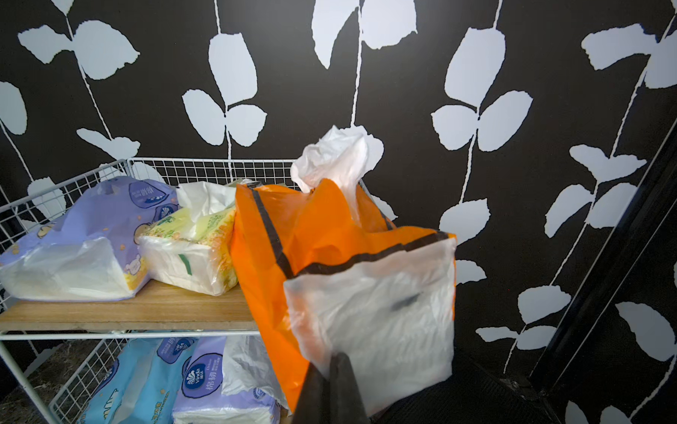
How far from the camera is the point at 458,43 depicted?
0.361 meters

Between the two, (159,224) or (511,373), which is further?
(511,373)

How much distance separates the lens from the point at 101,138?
0.436m

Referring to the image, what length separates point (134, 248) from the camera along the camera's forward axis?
19.5 centimetres

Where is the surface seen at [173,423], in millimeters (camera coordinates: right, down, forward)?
(-162, 193, 233)

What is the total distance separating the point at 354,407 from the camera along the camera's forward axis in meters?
0.064

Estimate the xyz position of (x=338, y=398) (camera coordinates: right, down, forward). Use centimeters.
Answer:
(0.0, 4.7, 6.8)

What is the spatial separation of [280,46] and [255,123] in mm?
113

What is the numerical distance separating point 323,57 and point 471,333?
60.5 centimetres

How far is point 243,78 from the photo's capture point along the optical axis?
388 mm

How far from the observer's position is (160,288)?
0.214 m

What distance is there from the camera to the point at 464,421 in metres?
0.459

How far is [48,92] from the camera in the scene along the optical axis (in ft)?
1.337

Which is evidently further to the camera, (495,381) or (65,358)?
(65,358)

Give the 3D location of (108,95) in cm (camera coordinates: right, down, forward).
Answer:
(-38.4, -18.1, 40.6)

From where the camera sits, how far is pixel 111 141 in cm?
43.8

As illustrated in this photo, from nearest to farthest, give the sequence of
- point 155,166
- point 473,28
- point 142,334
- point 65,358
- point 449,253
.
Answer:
point 449,253
point 142,334
point 473,28
point 155,166
point 65,358

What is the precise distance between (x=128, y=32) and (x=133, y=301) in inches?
15.33

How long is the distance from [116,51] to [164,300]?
0.400 m

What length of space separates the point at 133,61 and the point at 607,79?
27.35 inches

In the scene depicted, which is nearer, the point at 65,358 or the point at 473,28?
the point at 473,28

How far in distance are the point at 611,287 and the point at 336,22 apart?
0.628 m

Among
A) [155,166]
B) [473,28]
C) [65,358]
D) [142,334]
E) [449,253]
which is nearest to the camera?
[449,253]
